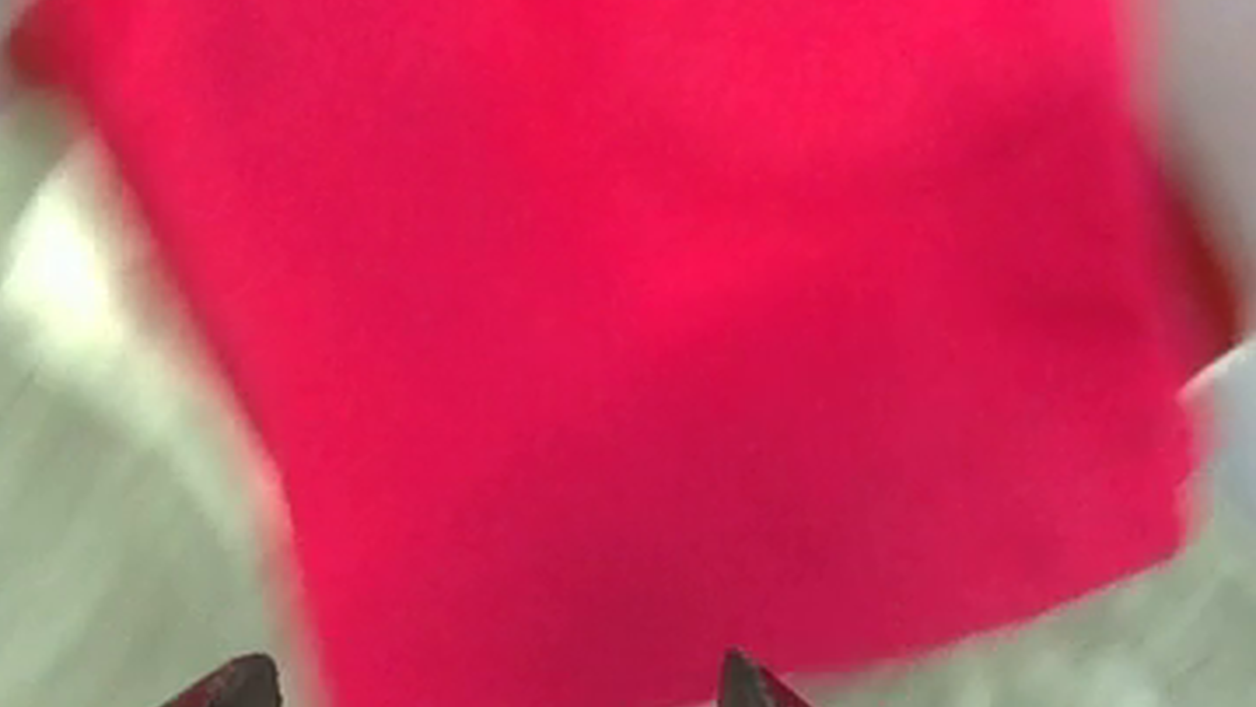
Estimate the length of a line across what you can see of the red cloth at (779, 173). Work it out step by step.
Actual size ≈ 21.6 cm
Edge pixels: (199, 328), (1139, 78)
Apparent size = √((1139 - 199)² + (328 - 78)²) = 973 px
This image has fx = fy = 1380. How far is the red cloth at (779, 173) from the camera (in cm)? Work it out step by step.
Distance from the camera = focal length × actual size / apparent size = 1380 × 21.6 / 973 = 30.6 cm
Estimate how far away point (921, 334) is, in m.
0.321
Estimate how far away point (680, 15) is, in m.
0.301
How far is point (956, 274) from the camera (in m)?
0.319
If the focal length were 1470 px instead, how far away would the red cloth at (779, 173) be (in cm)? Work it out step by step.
Distance from the camera = focal length × actual size / apparent size = 1470 × 21.6 / 973 = 32.6 cm
